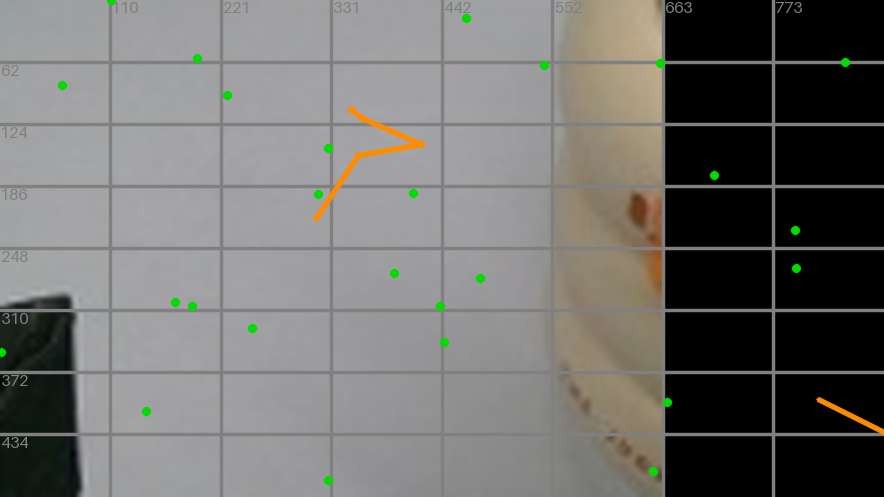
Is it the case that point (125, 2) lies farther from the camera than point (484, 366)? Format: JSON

{"result": true}

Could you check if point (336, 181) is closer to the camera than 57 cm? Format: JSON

{"result": true}

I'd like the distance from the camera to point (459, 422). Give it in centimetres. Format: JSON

{"result_cm": 24.0}

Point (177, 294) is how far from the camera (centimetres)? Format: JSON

{"result_cm": 27.4}

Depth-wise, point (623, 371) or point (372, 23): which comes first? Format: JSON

{"result": "point (623, 371)"}

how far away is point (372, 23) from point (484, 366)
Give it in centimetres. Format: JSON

{"result_cm": 13.0}

